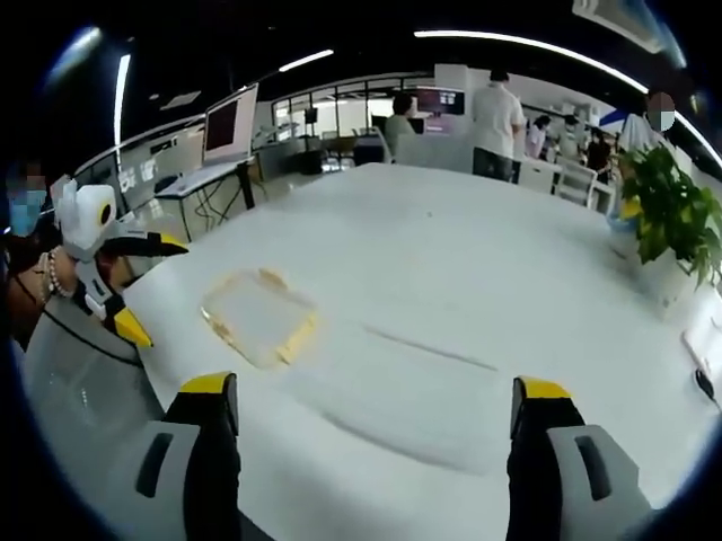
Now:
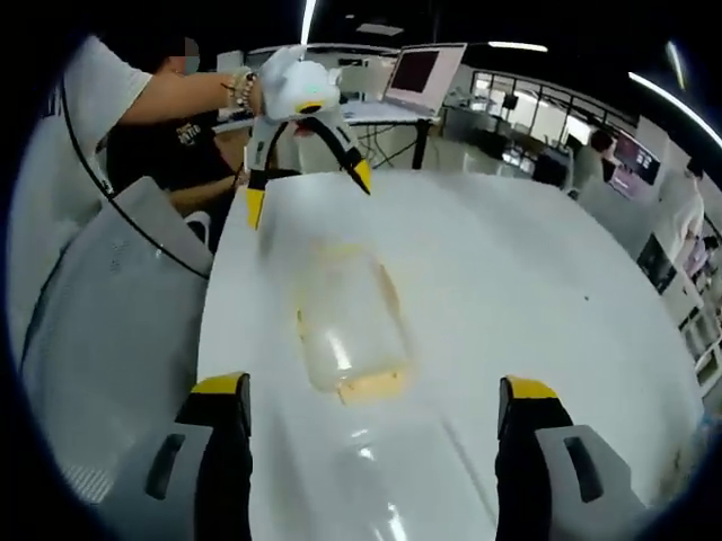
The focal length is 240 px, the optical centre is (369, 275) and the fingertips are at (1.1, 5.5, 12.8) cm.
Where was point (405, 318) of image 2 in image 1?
[297, 292]
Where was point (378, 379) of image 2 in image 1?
[301, 331]
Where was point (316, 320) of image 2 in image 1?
[234, 329]
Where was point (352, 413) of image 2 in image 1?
[298, 367]
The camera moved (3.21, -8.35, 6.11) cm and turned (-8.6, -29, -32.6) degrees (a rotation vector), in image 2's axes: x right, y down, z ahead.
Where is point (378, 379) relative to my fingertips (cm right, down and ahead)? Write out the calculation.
In image 1: (301, 331)
Lens distortion: small
With the camera's turn undone = (301, 331) rotated by (8.6, 29, 32.6) degrees = (410, 284)
Disparity in y = 284 - 379 = -95 px
Pixels from centre = 284 - 275 = 9 px
Depth = (focal length × move down - pixels from centre × move ahead) / disparity = (240 × (-8.35) - 9 × 6.11) / (-95) = (-2004 - 54.99) / (-95) = -2058.99 / (-95) = 21.7 cm
Right of the camera ≈ 0.9 cm
Down from the camera ≈ 10.1 cm
Offset = (right, down, depth) - fingertips = (0.9, 10.1, 21.7) - (1.1, 5.5, 12.8) = (-0.2, 4.6, 8.9) cm
Between the fingers? no
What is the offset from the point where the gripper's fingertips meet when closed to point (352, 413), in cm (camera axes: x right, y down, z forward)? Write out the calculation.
In image 1: (298, 367)
Lens distortion: too large to triangulate
Depth by eye ≈ 18.5 cm
Right of the camera ≈ -1.5 cm
Down from the camera ≈ 12.1 cm
Offset = (right, down, depth) - fingertips = (-1.5, 12.1, 18.5) - (1.1, 5.5, 12.8) = (-2.6, 6.6, 5.7) cm
Between the fingers? no
